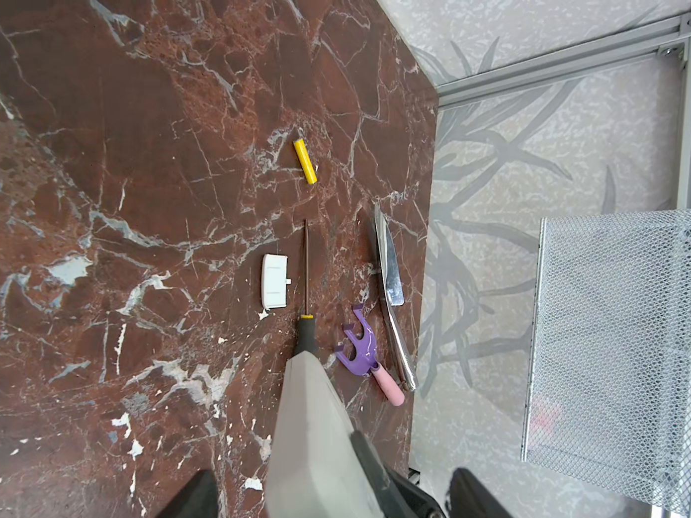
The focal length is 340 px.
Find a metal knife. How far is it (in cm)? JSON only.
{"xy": [392, 297], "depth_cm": 50.9}
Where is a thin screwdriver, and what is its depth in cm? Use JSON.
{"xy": [303, 340], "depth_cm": 35.8}
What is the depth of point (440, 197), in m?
0.691
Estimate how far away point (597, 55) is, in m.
0.528
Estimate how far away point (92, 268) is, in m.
0.210
